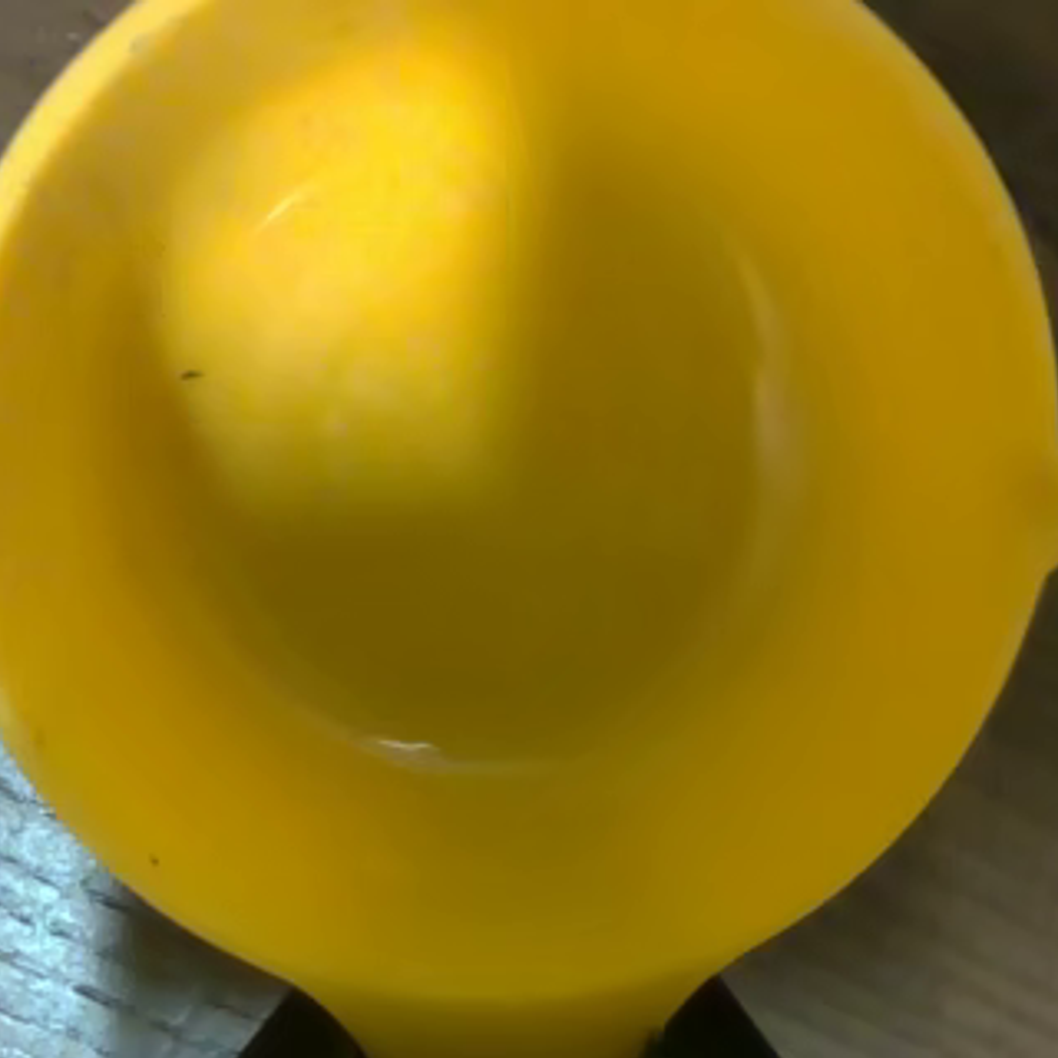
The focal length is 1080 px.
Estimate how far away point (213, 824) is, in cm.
7.8
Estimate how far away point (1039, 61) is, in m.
0.091
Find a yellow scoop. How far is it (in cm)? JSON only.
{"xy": [487, 494], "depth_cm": 8.8}
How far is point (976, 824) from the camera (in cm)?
10.1
